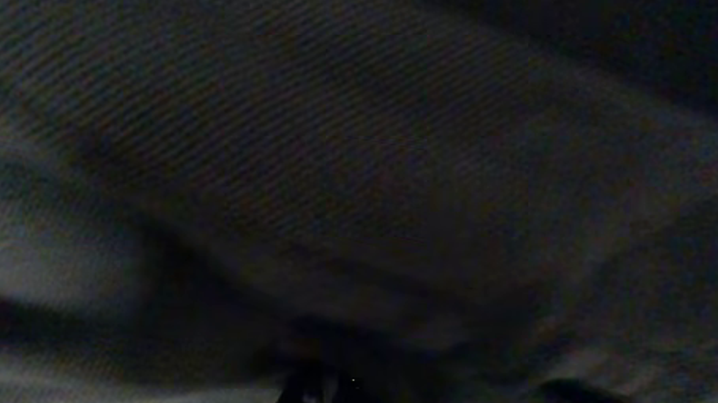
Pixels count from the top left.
> Which one is closer to the lens, the spot at pixel (429,119) or the spot at pixel (696,353), in this image?
the spot at pixel (429,119)
> Which is the more faraway one, the spot at pixel (32,90) or the spot at pixel (188,343)?
the spot at pixel (188,343)
> How far away does the spot at pixel (2,229) sit from the point where this was shot?
7.5 cm
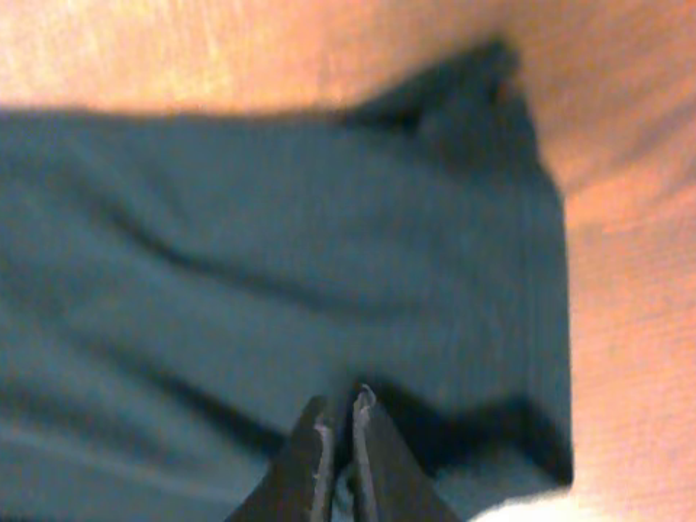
> Which one is closer to the lens, the spot at pixel (421,489) or the spot at pixel (42,387), in this image?
the spot at pixel (421,489)
> How far away does the spot at pixel (105,389) sit from the point where this was shot?
25.6 cm
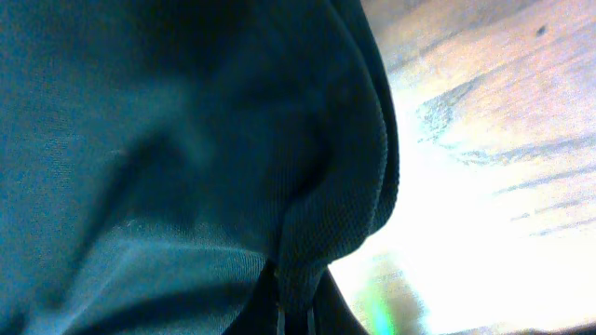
> Which one is closer to the lens, the spot at pixel (375,74) or the spot at pixel (562,182), in this image?
the spot at pixel (375,74)
> How far away does the spot at pixel (72,154) sit from the point where this was shot?
11.6 cm
